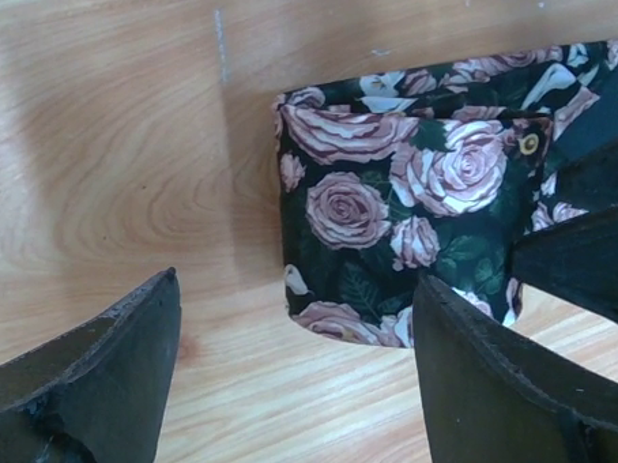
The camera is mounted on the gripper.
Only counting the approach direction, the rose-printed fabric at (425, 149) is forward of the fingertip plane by 3.0 centimetres.
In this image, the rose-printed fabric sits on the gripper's right.
